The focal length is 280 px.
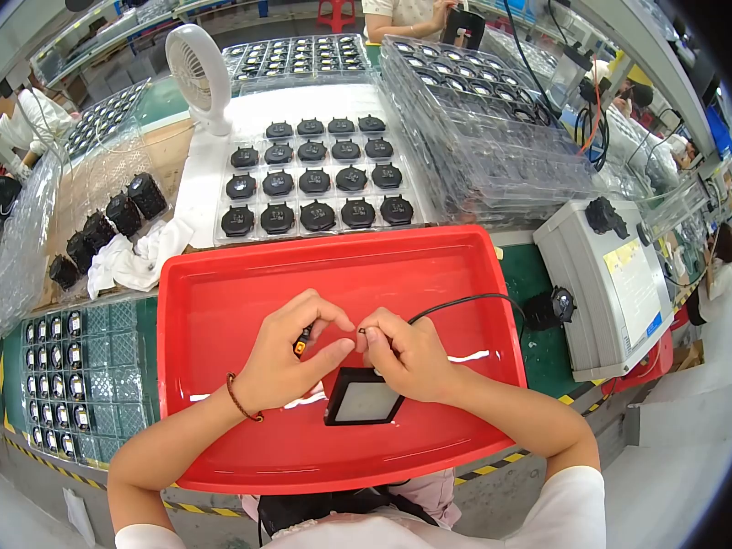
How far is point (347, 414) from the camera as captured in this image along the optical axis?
0.269m

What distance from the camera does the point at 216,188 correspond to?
405 mm

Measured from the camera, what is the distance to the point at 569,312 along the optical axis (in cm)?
33.2

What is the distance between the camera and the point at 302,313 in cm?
22.7

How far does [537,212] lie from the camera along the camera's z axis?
1.253 feet

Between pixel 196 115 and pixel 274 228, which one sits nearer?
pixel 274 228

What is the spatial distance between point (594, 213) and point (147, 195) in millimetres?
695

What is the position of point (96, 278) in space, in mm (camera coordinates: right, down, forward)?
(-425, 3, 292)

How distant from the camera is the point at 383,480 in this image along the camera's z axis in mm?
243

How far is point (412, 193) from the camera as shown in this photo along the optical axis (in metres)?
0.423

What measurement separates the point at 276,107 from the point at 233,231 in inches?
12.07

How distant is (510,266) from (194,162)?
0.590 m

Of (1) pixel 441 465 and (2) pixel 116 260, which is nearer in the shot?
(1) pixel 441 465

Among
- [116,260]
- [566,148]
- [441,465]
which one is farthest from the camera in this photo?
[566,148]

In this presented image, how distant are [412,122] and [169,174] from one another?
1.520 ft

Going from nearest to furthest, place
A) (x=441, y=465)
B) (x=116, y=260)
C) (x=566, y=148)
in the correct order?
(x=441, y=465) < (x=116, y=260) < (x=566, y=148)

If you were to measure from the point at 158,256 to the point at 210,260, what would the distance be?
4.45 inches

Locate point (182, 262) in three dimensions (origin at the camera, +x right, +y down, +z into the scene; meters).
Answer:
(-0.231, -0.016, 0.303)

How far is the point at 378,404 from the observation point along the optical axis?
27.8cm

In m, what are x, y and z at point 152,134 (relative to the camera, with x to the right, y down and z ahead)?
(-0.478, -0.331, 0.447)

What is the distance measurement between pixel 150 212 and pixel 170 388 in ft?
0.974

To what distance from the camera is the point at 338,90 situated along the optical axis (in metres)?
0.522
